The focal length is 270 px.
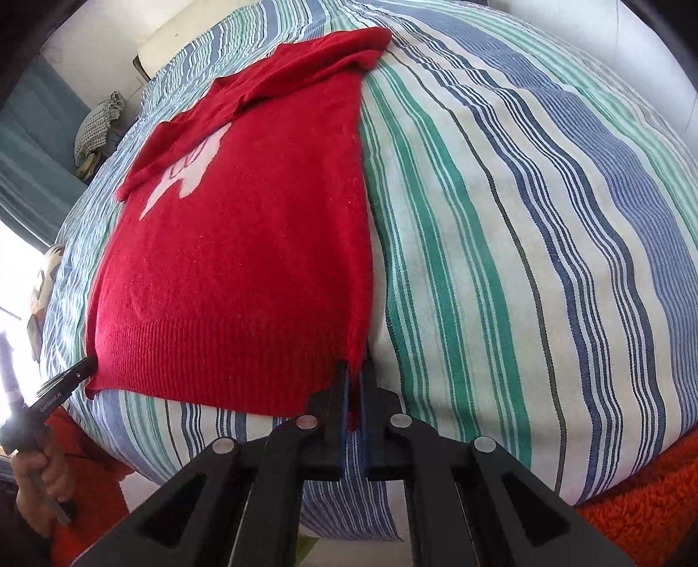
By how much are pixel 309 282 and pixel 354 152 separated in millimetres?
82

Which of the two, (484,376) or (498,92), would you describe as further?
(498,92)

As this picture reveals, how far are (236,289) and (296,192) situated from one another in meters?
0.059

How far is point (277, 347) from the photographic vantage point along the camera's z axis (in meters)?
0.108

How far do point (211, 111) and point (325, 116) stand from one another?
20.1 cm

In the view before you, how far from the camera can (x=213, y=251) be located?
13.4 cm

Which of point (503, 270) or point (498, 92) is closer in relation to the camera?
point (503, 270)

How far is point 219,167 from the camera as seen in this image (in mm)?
168

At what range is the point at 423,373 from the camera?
94mm

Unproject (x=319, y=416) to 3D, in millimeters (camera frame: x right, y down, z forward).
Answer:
(-10, 37, 79)

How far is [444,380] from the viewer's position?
0.090m

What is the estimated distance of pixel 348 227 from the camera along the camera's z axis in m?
0.119

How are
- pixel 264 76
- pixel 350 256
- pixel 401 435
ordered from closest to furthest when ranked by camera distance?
pixel 401 435
pixel 350 256
pixel 264 76

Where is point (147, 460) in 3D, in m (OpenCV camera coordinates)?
(-0.144, 0.114, 0.123)

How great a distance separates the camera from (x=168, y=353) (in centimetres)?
12.0

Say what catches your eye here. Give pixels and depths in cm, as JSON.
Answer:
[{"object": "bed cover", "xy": [523, 217], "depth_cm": 9.6}, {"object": "red knitted sweater", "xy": [240, 261], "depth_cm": 12.5}]

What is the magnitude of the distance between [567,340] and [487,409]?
0.041 metres

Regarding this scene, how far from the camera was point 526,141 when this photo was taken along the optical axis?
0.108 meters
